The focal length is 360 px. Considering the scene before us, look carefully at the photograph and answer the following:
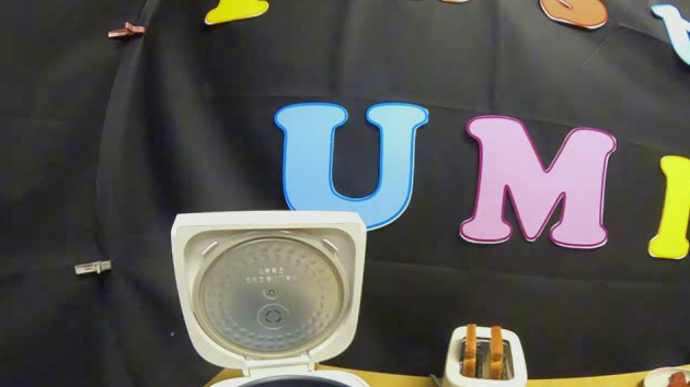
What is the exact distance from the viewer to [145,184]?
833 millimetres

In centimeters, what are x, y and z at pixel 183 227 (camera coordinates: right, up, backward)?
(-18.6, -3.9, -37.1)

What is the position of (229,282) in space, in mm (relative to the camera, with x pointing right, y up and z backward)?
(-144, -119, -399)

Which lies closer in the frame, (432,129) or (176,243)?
(176,243)

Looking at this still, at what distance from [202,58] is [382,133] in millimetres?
554

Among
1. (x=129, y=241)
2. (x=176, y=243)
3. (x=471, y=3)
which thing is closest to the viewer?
(x=176, y=243)

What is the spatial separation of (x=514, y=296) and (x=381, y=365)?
350 millimetres

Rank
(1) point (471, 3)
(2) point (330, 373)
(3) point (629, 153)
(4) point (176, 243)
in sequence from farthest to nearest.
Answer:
(1) point (471, 3) → (3) point (629, 153) → (2) point (330, 373) → (4) point (176, 243)

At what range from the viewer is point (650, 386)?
40.9 cm

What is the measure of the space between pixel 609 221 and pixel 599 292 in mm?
187

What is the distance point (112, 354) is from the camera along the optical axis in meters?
0.71

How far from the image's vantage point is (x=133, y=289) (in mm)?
788

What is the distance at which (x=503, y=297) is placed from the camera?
66.1 centimetres

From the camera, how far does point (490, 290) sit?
0.67 m

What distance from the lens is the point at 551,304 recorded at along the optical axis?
63.1 centimetres

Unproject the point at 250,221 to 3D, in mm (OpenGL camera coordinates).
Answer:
(-109, -34, -392)

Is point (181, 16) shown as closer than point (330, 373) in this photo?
No

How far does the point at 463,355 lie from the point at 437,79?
24.35 inches

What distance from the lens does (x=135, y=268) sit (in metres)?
0.80

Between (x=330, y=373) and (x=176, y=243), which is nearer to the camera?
(x=176, y=243)

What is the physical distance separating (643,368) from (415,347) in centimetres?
64.4

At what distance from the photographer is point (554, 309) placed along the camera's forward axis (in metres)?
0.63

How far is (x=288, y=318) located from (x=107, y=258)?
662 millimetres
